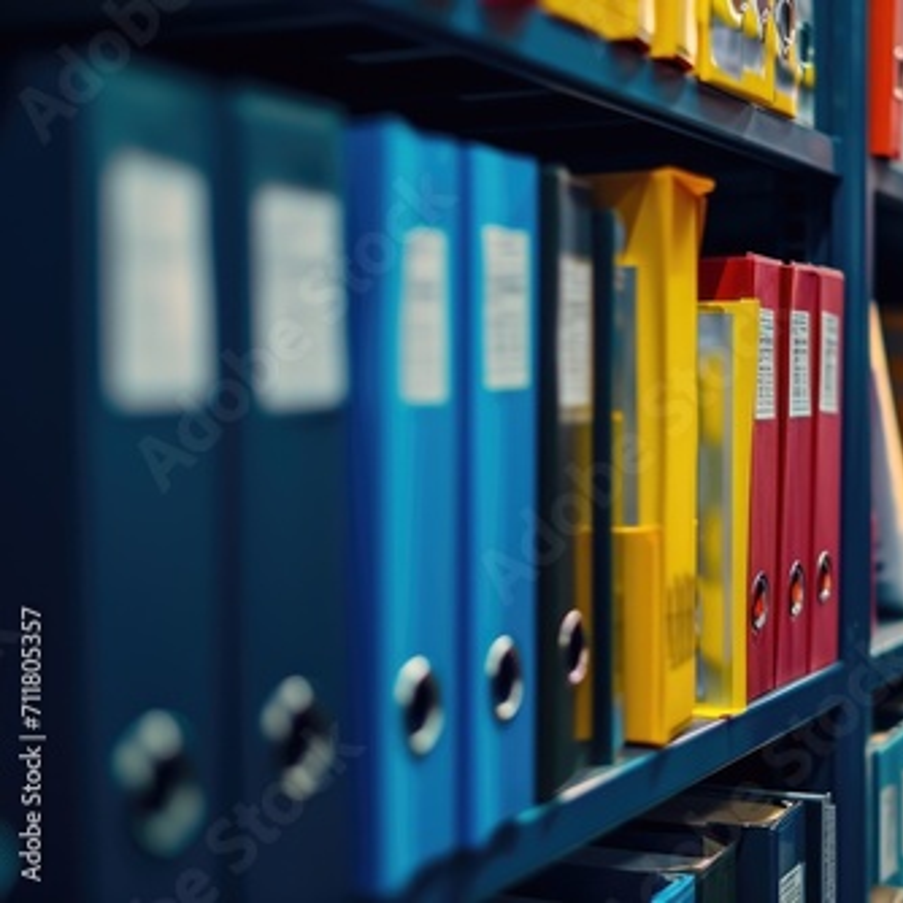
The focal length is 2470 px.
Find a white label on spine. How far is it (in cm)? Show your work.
Position in the image: (155, 285)
Opposite edges: (152, 155), (160, 412)
Apparent size = √((160 − 152)² + (412 − 155)²) = 257 px
Real size ≈ 10.2 cm
Depth = focal length × real size / apparent size = 2470 × 10.2 / 257 = 98.0 cm
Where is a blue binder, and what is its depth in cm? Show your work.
Position in the image: (496, 487)
Opposite edges: (479, 844), (501, 152)
Apparent size = √((501 − 479)² + (844 − 152)²) = 692 px
Real size ≈ 31.7 cm
Depth = focal length × real size / apparent size = 2470 × 31.7 / 692 = 113.1 cm
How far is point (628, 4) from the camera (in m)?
1.23
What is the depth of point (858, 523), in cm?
158.1
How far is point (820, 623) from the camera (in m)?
1.52
